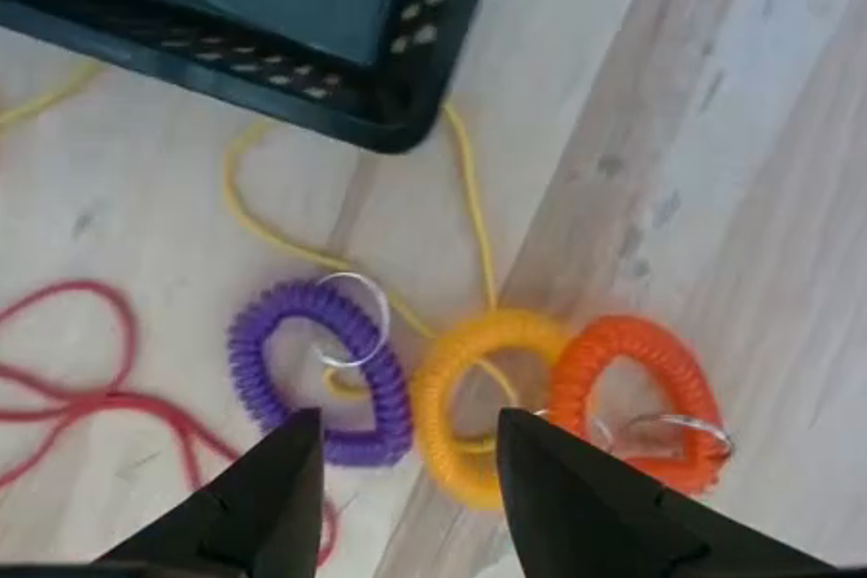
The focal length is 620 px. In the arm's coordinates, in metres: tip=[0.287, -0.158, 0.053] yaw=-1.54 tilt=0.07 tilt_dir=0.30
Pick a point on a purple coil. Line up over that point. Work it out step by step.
Purple coil: pixel (319, 373)
Where the gripper would land: (393, 334)
Offset right in the picture ≈ -0.019 m
Offset up in the picture ≈ -0.013 m
Picture right, in the arm's axes = (cos(yaw), sin(yaw)) = (cos(-1.54), sin(-1.54)) = (0.031, -1.000)
Picture up, in the arm's axes = (-sin(yaw), cos(yaw)) = (1.000, 0.031)
Move = offset right · picture right + offset up · picture up = -0.019 · (0.031, -1.000) + (-0.013) · (1.000, 0.031) = (-0.014, 0.019) m
Goal = tip + move = (0.287, -0.158) + (-0.014, 0.019) = (0.273, -0.139) m
Distance to move = √((-0.014)² + 0.019²) = 0.024 m
Lined up to begin with (within 0.02 m)? 0.024 ≥ 0.02, so no
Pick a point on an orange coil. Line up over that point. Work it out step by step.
Orange coil: pixel (632, 400)
Where the gripper would land: (393, 334)
Offset right in the picture ≈ 0.064 m
Offset up in the picture ≈ -0.017 m
Picture right, in the arm's axes = (cos(yaw), sin(yaw)) = (cos(-1.54), sin(-1.54)) = (0.031, -1.000)
Picture up, in the arm's axes = (-sin(yaw), cos(yaw)) = (1.000, 0.031)
Move = offset right · picture right + offset up · picture up = 0.064 · (0.031, -1.000) + (-0.017) · (1.000, 0.031) = (-0.015, -0.065) m
Goal = tip + move = (0.287, -0.158) + (-0.015, -0.065) = (0.272, -0.223) m
Distance to move = √((-0.015)² + (-0.065)²) = 0.067 m
Lined up to begin with (within 0.02 m)? 0.067 ≥ 0.02, so no
